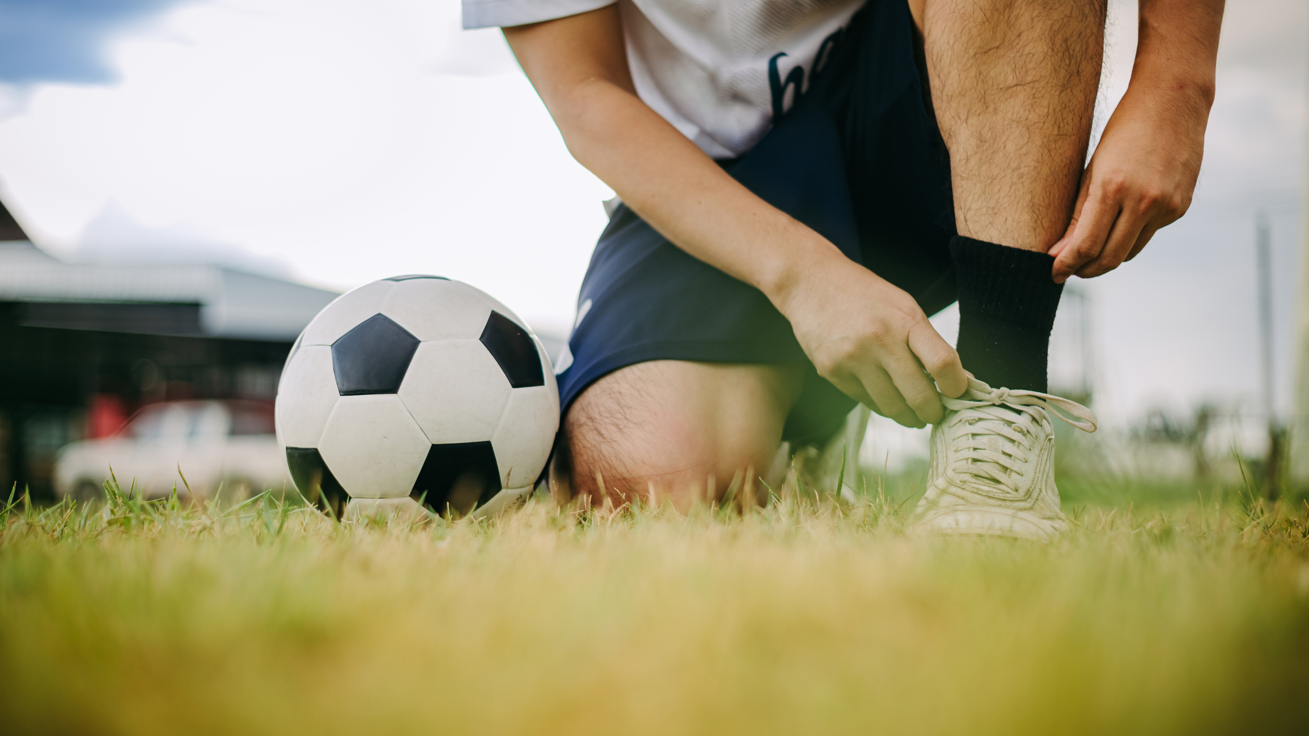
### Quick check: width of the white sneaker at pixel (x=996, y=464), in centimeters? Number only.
11.5

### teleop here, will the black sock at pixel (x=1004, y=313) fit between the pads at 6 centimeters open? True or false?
false

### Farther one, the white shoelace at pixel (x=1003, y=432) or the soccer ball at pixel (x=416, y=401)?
soccer ball

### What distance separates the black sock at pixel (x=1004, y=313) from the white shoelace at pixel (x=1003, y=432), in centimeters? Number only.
10.0

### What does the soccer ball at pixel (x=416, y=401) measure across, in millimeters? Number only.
232

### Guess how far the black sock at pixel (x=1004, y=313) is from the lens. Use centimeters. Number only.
63.9

